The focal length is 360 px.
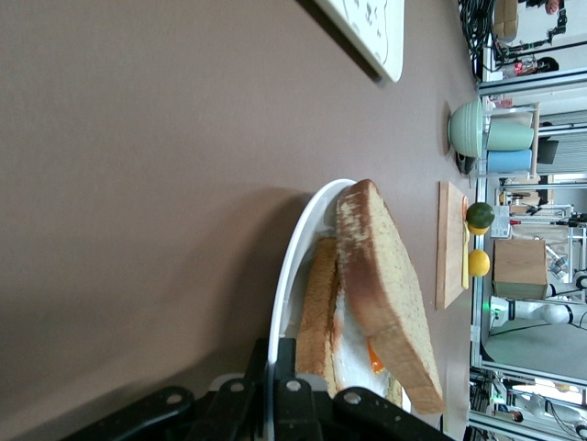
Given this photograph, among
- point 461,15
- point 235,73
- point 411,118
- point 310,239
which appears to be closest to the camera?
point 235,73

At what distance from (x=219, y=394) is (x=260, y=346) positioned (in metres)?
0.04

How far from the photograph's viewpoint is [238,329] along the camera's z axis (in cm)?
17.5

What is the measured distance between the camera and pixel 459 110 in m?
0.73

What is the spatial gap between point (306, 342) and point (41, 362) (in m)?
0.10

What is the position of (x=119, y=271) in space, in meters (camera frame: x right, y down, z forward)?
(-0.061, 0.016, 0.121)

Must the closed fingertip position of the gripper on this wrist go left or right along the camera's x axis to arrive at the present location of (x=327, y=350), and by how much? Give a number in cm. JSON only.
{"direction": "right", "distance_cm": 2.5}

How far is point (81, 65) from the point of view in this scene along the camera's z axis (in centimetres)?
10.9

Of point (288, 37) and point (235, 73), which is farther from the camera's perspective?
point (288, 37)

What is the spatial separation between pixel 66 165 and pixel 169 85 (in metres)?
0.05

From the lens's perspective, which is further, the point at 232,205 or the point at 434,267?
the point at 434,267

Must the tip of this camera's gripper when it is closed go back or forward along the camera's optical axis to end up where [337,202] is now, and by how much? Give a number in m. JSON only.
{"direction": "forward", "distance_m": 0.044}

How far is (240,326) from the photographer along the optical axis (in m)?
0.18

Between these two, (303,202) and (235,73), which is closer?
(235,73)

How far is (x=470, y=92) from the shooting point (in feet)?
3.52

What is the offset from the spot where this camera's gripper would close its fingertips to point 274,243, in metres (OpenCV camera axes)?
(-0.002, -0.051, 0.036)

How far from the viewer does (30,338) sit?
0.10m

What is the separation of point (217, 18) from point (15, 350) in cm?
14.8

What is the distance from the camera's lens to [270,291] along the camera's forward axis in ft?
0.65

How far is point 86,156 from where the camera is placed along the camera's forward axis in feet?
0.36

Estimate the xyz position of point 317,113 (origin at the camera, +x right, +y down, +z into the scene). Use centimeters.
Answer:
(1.4, -7.5, 24.2)

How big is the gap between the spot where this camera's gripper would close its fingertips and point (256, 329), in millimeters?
26

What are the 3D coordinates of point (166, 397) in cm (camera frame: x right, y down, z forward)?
(-4.0, 5.3, 10.9)

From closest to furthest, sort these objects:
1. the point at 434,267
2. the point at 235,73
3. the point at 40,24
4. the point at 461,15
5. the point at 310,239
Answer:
the point at 40,24 → the point at 235,73 → the point at 310,239 → the point at 434,267 → the point at 461,15

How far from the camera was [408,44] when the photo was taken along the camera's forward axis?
44.5 cm

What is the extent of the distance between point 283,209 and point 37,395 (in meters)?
0.14

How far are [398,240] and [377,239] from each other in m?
0.06
